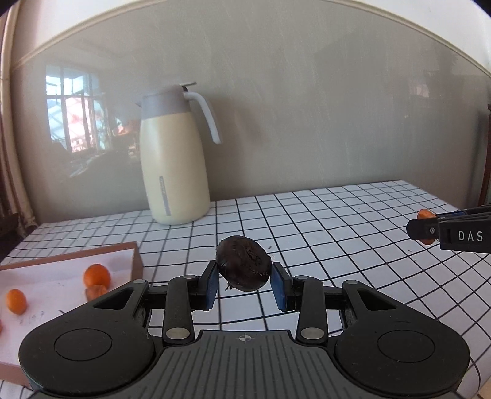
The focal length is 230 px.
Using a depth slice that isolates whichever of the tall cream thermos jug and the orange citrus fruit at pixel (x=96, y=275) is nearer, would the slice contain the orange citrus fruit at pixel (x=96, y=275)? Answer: Yes
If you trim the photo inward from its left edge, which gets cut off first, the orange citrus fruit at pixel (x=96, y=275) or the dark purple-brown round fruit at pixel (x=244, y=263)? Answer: The orange citrus fruit
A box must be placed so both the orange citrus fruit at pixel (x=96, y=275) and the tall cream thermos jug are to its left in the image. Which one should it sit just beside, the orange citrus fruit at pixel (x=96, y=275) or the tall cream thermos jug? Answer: The tall cream thermos jug
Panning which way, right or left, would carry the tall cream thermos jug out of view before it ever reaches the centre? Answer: Right
